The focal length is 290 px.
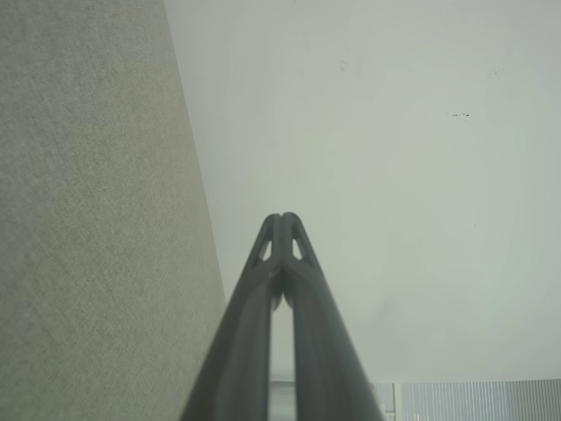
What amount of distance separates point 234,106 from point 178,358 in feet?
1.50

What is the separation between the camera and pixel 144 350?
0.26 meters

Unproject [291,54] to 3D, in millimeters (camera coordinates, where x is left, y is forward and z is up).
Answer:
(-20, 527, 295)

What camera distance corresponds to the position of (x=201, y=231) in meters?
0.43

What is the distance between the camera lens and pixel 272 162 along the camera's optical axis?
65.9cm

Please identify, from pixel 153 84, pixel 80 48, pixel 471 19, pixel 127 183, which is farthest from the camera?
pixel 471 19

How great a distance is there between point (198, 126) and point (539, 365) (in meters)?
1.34

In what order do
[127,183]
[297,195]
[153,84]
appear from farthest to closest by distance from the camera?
[297,195]
[153,84]
[127,183]

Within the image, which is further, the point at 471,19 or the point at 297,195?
the point at 297,195

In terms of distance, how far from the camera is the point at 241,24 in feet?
1.65

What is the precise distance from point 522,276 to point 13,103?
1.11 metres

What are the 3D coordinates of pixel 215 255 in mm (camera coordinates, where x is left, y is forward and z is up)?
(109, 492, -76)

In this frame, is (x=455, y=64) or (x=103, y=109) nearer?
(x=103, y=109)

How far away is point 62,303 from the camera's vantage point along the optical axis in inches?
6.92

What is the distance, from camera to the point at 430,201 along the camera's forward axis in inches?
28.26

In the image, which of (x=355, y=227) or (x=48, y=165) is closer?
(x=48, y=165)

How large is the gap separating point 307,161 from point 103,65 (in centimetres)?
48.7

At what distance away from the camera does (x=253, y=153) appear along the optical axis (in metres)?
0.65

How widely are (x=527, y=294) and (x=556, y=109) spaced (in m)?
0.57

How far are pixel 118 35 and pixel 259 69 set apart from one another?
0.35 metres

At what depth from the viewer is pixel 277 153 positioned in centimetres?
64.5

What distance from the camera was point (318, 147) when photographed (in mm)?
637

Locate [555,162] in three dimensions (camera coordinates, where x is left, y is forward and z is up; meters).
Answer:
(-0.676, 0.645, 0.116)
